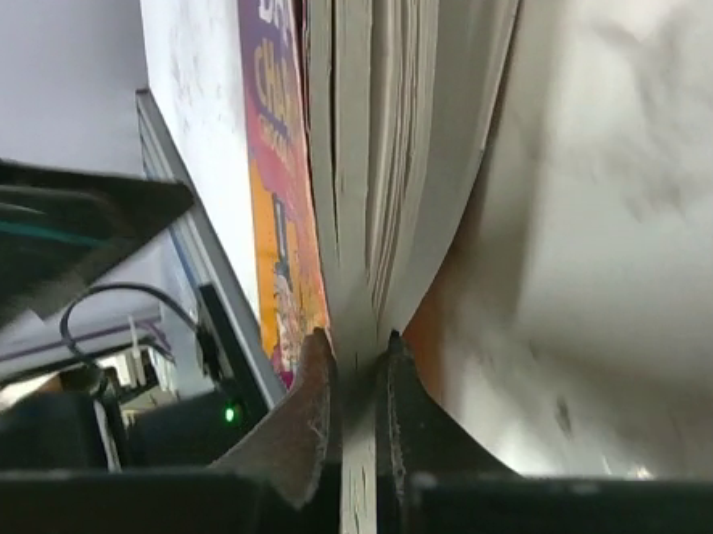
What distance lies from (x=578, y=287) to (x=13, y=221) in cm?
12.4

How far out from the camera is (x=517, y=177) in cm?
12.0

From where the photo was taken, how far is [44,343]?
0.653 meters

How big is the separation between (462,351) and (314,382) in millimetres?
55

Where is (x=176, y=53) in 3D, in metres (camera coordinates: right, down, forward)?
(-0.106, -0.126, 0.371)

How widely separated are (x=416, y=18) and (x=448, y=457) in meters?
0.067

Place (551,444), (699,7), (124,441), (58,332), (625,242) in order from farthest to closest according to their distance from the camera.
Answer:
(58,332), (124,441), (551,444), (625,242), (699,7)

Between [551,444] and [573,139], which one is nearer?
[573,139]

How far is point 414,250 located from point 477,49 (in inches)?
1.54

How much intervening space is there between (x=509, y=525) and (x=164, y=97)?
446mm

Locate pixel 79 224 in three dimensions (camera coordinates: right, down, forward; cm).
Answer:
(-6.5, -1.0, 14.8)

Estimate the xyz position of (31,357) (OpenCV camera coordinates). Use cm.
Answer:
(-32.8, 9.2, 64.2)

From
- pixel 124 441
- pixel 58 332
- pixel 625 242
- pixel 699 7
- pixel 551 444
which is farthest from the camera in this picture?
pixel 58 332

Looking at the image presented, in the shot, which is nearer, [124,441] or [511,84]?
[511,84]

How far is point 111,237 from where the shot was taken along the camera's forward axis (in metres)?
0.151

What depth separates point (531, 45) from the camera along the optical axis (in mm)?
108

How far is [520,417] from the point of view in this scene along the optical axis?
0.453ft

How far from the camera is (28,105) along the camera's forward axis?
510 millimetres

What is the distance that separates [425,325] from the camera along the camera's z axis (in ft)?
0.553

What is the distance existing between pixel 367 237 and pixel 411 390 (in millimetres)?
28

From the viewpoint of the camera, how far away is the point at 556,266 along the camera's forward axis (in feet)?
0.381

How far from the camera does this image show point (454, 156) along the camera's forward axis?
118 mm
